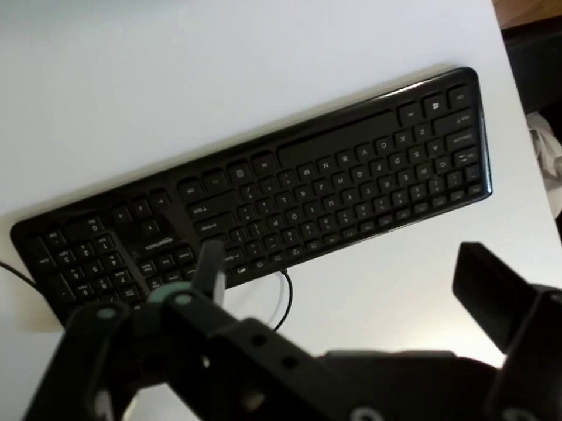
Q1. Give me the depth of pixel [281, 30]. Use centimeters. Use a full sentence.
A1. The camera is separated from pixel [281, 30] by 36.0 centimeters.

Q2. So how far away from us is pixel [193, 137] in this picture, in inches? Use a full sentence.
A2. Seen from the camera, pixel [193, 137] lies at a depth of 15.1 inches.

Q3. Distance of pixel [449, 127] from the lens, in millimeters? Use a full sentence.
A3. The camera sees pixel [449, 127] at a depth of 410 millimeters.

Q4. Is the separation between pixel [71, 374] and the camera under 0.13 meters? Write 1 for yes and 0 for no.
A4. 1

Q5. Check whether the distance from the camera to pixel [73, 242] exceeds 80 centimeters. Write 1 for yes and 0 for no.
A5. 0

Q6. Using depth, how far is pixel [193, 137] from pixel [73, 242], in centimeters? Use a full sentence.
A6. The distance separating pixel [193, 137] and pixel [73, 242] is roughly 14.9 centimeters.

